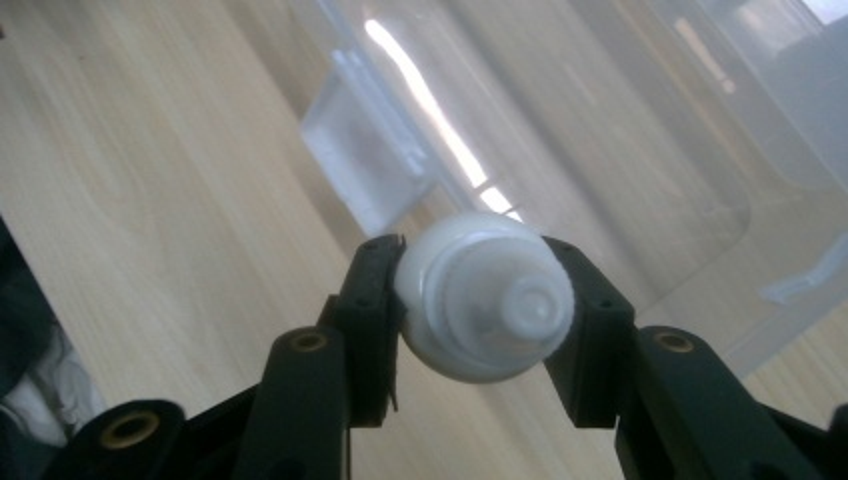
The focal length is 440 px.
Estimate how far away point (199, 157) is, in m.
0.264
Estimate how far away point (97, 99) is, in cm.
26.6
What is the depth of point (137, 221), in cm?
25.7
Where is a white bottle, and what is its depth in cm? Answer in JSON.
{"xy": [485, 289], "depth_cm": 7.1}
